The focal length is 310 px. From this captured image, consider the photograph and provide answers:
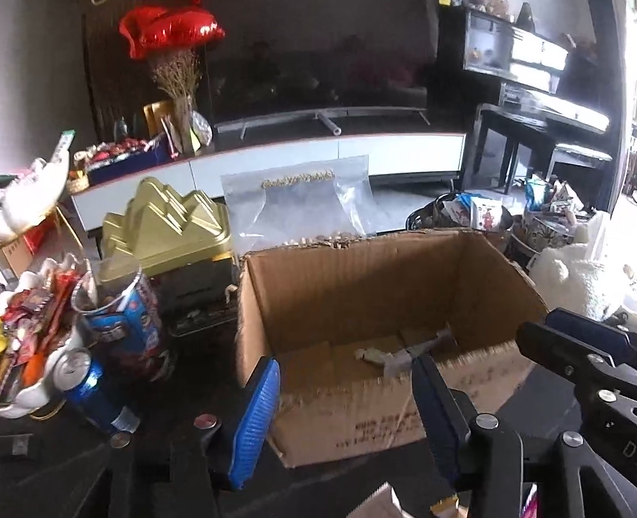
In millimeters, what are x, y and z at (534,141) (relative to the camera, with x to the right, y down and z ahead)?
(1185, -697, 1309)

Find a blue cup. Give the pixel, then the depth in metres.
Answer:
(121, 316), 0.258 metres

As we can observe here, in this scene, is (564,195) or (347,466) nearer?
(347,466)

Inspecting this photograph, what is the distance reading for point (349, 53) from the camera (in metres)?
1.269

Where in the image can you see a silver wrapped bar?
(421, 346)

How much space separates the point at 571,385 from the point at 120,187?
1557mm

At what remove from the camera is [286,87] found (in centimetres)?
132.9

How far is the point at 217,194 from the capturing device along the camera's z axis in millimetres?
1283

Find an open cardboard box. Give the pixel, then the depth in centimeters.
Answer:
[300,420], 17.8 centimeters

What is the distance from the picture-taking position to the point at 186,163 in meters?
1.163

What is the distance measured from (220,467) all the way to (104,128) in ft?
6.002

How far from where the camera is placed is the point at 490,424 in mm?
65

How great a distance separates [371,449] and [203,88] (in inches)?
59.56

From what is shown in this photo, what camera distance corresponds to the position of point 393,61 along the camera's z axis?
52.03 inches

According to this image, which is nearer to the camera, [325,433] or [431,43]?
[325,433]

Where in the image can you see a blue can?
[91, 390]

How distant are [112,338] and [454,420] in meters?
0.323

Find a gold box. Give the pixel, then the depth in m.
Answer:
[165, 231], 0.363 m

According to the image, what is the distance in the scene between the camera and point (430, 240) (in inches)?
11.44

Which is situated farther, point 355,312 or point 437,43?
point 437,43

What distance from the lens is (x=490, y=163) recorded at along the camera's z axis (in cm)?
182.7

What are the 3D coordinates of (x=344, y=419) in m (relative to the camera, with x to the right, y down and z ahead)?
(0.016, 0.108, 0.186)

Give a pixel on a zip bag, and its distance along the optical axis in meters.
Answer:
(300, 201), 0.416 meters
